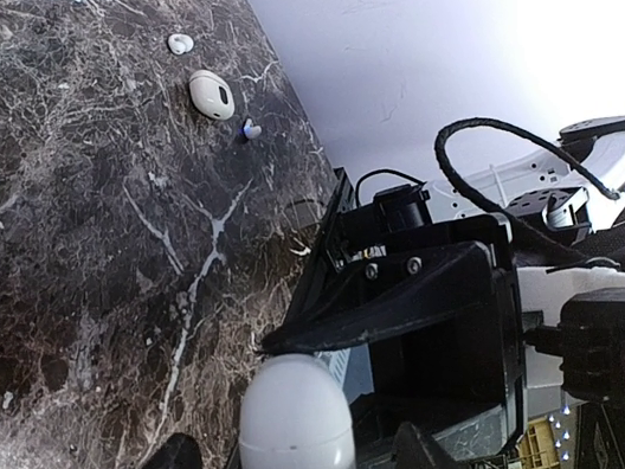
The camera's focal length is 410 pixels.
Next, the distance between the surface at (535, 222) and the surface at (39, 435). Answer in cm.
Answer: 30.3
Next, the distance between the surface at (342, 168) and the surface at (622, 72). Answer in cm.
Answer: 61.4
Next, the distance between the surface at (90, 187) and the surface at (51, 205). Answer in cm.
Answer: 3.3
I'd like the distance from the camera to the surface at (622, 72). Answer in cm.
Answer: 59.5
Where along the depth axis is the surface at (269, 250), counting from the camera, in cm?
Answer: 39.5
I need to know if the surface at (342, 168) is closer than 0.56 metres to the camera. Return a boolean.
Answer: False
